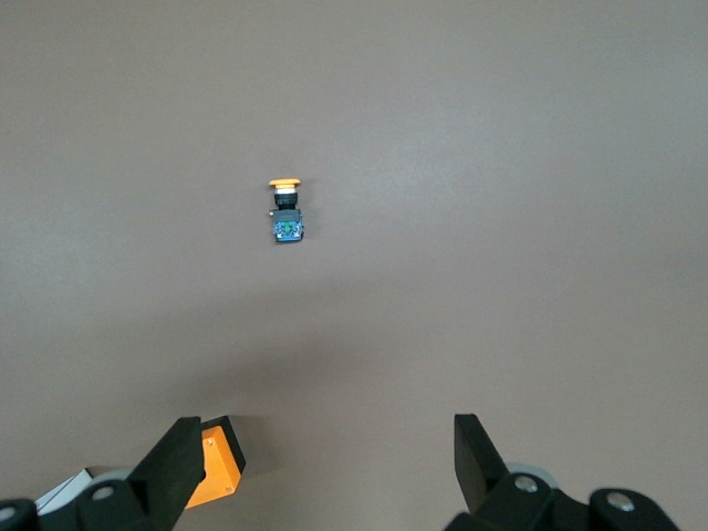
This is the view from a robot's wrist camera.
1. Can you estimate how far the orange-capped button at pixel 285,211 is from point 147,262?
approximately 0.199 m
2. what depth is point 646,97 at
approximately 0.545 m
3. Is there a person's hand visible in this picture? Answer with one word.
No
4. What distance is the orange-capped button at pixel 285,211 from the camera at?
approximately 0.527 m
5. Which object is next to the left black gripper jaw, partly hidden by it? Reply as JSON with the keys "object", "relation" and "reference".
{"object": "orange and black object", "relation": "next to", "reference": "left black gripper jaw"}
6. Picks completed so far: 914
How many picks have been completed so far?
So far, 914 picks have been completed.
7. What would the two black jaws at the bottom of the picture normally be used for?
They are normally used for gripping and picking up objects.
